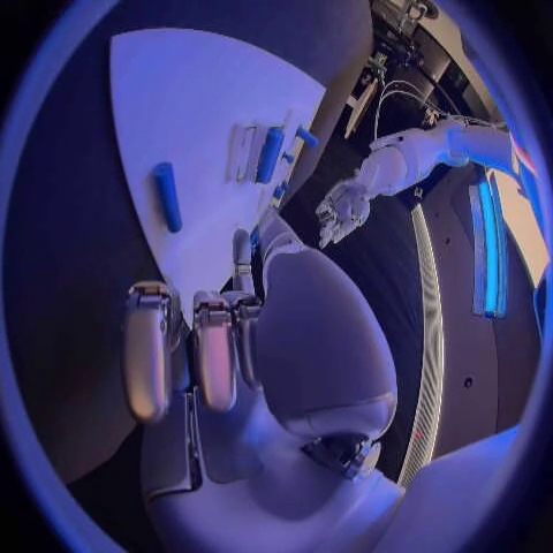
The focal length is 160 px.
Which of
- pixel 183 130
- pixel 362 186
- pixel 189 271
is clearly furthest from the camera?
pixel 362 186

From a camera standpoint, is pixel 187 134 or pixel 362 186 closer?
pixel 187 134

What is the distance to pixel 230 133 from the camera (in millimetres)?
130

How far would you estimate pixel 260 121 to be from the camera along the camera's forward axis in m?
0.155

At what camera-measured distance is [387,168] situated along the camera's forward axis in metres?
0.235

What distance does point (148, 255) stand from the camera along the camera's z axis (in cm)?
11.9

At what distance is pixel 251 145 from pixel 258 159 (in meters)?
0.025

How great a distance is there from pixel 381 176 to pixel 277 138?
0.772 ft

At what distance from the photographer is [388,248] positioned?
1.044m

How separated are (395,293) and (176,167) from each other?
4.592 ft

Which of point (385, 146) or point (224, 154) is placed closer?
point (224, 154)

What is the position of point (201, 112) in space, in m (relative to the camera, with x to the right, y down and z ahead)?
(-0.056, -0.103, 0.087)

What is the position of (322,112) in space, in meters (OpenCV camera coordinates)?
(0.129, -0.342, 0.304)

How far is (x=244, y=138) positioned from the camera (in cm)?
14.4

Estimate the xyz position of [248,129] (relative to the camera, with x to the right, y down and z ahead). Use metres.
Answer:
(-0.026, -0.125, 0.136)

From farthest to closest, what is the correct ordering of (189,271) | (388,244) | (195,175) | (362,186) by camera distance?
(388,244) → (362,186) → (189,271) → (195,175)

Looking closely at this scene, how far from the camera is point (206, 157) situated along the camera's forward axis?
0.123m

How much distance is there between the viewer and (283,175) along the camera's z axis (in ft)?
1.146

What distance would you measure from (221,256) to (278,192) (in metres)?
0.174

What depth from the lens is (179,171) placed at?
0.105 m

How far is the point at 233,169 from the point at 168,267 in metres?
0.124

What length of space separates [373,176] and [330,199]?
0.117 metres

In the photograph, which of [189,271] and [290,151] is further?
[290,151]
